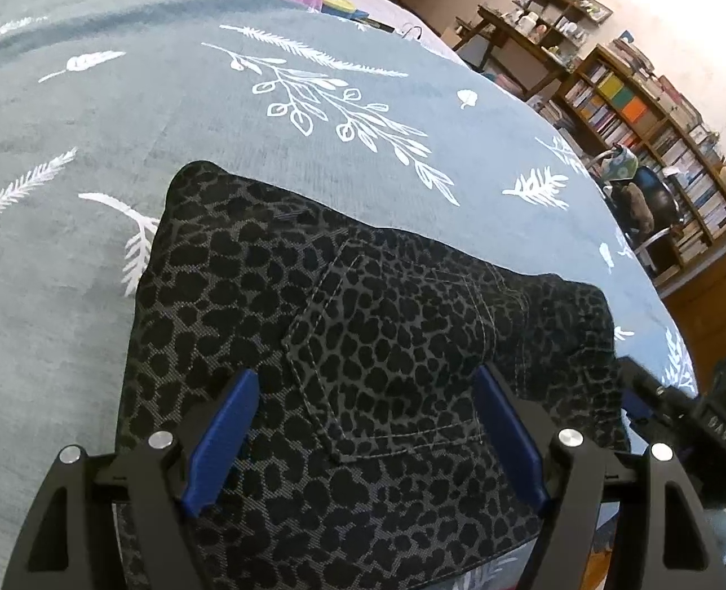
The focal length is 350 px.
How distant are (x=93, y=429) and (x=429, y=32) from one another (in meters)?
2.288

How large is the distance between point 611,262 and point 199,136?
0.667m

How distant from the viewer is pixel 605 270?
0.491m

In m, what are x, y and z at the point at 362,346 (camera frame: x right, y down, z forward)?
(0.000, 0.020, 0.132)

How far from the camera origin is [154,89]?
237 mm

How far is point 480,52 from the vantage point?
261.0 centimetres

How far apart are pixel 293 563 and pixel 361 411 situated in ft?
0.207

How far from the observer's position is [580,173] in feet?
2.250

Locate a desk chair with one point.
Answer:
(662,197)

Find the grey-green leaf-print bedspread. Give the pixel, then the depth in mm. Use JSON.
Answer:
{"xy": [144, 101], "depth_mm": 225}

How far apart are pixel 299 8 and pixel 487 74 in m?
2.822

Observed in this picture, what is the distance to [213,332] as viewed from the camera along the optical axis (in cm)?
11.3

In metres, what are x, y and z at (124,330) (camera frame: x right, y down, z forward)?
(-0.121, 0.019, 0.146)

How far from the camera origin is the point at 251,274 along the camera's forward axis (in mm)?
124

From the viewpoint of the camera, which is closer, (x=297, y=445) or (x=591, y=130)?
(x=297, y=445)

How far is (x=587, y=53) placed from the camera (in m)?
1.749

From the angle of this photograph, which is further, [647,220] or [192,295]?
[647,220]

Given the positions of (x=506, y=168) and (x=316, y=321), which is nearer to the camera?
(x=316, y=321)

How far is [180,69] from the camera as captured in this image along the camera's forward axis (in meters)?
0.267
